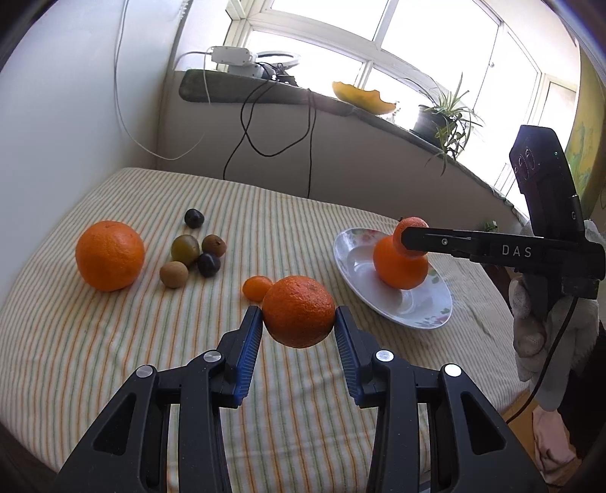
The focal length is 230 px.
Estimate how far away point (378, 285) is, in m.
0.279
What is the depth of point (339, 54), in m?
0.910
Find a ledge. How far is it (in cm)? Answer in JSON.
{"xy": [265, 95], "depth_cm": 43.2}
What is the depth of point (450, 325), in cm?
26.2
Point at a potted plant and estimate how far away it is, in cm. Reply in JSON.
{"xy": [443, 118], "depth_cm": 47.3}
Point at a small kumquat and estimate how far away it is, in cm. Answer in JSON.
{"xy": [256, 286], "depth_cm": 20.7}
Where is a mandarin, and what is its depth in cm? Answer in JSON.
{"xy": [298, 311], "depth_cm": 10.5}
